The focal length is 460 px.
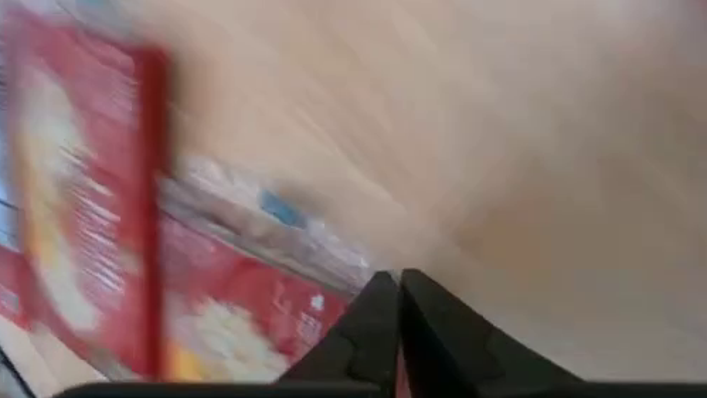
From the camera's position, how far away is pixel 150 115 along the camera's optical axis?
0.146 m

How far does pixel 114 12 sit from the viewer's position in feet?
0.513

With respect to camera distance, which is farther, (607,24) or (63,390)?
(63,390)

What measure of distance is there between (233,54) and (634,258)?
0.111 m

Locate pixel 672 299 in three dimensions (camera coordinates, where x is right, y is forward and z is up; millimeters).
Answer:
(60, 86, -19)

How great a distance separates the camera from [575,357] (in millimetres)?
98

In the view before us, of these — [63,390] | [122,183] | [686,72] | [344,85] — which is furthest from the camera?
[63,390]

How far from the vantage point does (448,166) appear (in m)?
0.104

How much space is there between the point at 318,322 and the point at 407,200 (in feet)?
0.139

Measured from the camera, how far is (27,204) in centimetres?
20.7

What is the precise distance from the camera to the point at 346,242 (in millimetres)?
125

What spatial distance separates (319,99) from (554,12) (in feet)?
0.188

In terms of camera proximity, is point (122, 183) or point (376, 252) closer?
point (376, 252)

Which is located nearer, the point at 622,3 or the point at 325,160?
the point at 622,3

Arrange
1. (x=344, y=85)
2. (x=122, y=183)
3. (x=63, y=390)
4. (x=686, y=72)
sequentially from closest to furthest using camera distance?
(x=686, y=72), (x=344, y=85), (x=122, y=183), (x=63, y=390)

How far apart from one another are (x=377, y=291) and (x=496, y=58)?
52 mm

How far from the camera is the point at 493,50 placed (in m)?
0.093

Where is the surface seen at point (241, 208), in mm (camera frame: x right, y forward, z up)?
(-35, 144, -3)

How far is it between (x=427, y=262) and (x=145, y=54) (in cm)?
10.9

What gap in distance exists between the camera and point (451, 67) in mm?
98

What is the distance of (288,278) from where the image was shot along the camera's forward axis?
0.125 metres

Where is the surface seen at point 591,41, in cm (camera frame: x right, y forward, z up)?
(4.3, 8.4, 2.8)

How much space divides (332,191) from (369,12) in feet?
0.149
